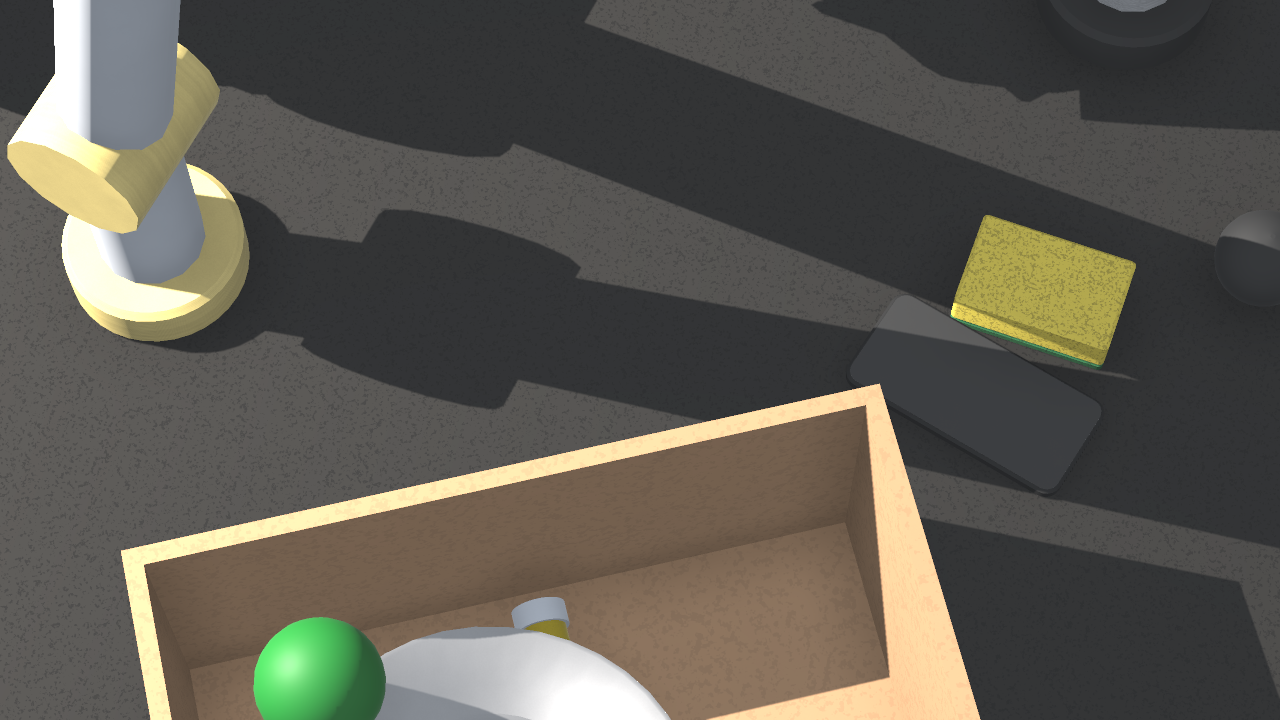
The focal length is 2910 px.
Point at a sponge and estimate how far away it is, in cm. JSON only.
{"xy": [1042, 292], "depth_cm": 169.4}
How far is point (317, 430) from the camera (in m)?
1.69
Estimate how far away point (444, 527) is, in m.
1.53
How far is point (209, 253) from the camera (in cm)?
170.0
